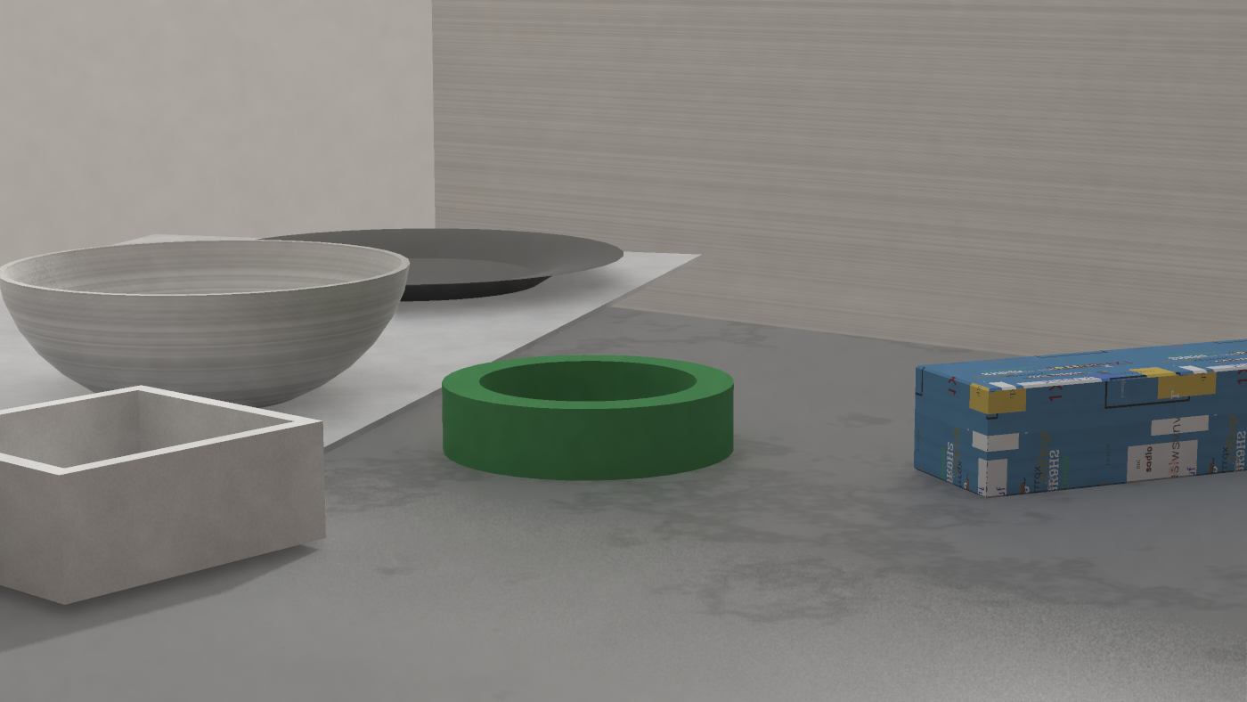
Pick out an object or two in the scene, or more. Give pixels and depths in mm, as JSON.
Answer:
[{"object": "tray", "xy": [150, 492], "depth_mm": 628}, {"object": "bowl", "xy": [206, 330], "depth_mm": 815}]

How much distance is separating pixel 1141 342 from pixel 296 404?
558mm

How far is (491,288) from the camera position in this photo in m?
1.130

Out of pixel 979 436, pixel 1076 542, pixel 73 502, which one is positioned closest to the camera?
pixel 73 502

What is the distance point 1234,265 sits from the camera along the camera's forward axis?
1.220 meters

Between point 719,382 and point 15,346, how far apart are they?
1.168 feet

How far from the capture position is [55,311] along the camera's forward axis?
0.824 metres

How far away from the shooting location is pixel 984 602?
2.036 ft

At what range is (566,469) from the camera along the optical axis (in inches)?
29.97

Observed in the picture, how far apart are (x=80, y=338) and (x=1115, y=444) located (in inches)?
14.26

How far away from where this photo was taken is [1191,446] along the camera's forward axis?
0.764 m

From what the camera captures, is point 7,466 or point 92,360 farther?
point 92,360

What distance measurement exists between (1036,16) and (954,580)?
688mm

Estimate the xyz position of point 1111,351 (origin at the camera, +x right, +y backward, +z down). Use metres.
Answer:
(0.168, -0.797, 0.000)

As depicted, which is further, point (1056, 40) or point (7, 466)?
point (1056, 40)

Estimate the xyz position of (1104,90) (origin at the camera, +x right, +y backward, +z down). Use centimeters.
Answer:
(26.0, -125.2, -14.1)

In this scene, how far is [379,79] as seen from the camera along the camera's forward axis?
4855 mm

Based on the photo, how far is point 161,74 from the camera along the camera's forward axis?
4509 millimetres
